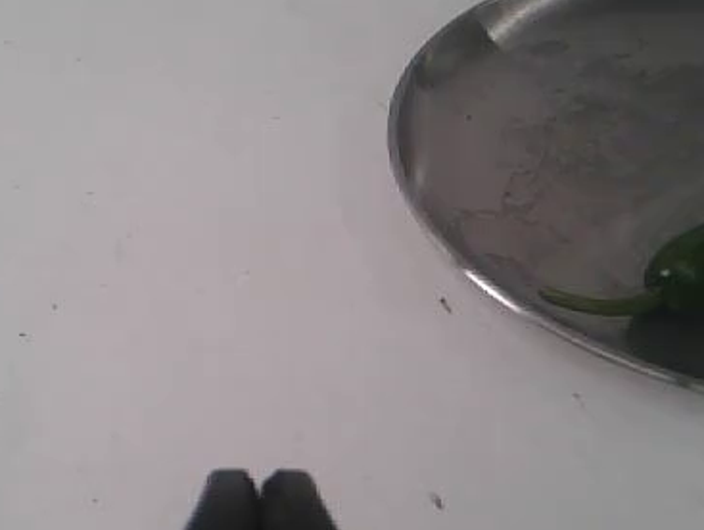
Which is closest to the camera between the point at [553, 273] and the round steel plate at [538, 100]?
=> the point at [553, 273]
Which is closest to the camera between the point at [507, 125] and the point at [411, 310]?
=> the point at [411, 310]
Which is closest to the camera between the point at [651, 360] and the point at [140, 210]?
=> the point at [651, 360]
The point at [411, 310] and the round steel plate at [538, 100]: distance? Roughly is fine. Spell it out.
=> five inches
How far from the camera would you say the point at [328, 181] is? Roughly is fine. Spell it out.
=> fourteen inches
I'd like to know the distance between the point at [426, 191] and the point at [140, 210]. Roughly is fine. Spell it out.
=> four inches
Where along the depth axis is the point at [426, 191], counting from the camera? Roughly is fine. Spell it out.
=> fourteen inches
